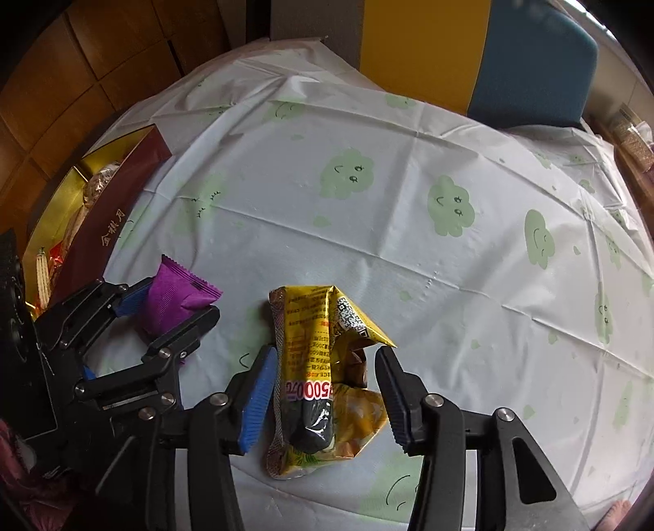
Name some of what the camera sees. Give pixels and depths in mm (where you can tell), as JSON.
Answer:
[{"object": "cloud-print tablecloth", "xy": [450, 262], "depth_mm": 170}, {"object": "purple snack packet", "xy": [176, 300], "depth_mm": 137}, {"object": "yellow snack packet", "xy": [323, 380], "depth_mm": 116}, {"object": "maroon box", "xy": [110, 221]}]

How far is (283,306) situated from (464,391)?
5.06 inches

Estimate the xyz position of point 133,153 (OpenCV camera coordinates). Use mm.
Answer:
(-207, -143, 184)

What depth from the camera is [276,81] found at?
29.9 cm

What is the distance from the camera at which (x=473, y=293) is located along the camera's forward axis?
0.160 metres

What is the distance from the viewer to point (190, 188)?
0.213 m

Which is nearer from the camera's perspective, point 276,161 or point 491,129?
point 276,161

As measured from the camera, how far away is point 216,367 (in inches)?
5.85

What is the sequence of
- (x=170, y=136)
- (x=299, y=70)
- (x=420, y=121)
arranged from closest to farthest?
(x=420, y=121) < (x=170, y=136) < (x=299, y=70)

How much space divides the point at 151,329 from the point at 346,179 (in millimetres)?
194

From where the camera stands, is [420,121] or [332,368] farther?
[420,121]

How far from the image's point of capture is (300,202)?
0.642ft

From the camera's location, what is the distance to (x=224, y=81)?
13.15 inches

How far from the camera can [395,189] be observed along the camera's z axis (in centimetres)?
19.7

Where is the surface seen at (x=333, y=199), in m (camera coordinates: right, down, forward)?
(0.007, -0.069, 0.196)

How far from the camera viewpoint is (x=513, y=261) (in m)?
0.167

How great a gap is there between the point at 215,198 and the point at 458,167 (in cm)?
23.6

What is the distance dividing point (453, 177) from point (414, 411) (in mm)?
218
